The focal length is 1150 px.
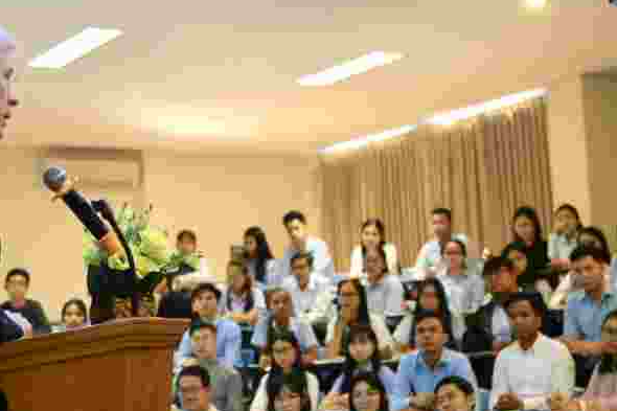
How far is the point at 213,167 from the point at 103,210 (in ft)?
39.3

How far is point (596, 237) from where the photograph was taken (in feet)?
25.4

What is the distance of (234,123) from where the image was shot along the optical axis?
1159cm

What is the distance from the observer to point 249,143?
42.7 feet

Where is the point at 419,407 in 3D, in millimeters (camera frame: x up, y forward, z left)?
(-1026, 5902, -565)

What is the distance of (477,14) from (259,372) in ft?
9.28

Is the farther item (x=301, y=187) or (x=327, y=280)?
(x=301, y=187)

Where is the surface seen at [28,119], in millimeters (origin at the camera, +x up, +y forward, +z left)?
(814, 10794, 2659)

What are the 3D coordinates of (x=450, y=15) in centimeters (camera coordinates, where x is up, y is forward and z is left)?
(129, 779, -96)

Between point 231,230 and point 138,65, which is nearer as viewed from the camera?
point 138,65

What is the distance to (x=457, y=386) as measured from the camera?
16.2 feet

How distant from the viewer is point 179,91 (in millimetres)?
9796

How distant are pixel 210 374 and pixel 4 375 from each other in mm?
5348

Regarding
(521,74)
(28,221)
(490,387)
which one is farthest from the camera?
(28,221)

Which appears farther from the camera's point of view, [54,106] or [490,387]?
[54,106]

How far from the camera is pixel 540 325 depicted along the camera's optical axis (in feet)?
19.7

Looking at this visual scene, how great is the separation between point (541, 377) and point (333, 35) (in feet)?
10.6

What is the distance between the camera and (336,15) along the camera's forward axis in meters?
7.59

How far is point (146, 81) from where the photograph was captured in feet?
30.5

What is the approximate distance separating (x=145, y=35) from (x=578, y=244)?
3208 mm

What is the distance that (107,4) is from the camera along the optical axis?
7082mm

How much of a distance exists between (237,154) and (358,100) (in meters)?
3.39

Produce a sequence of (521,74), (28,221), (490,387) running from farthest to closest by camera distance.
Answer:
(28,221)
(521,74)
(490,387)
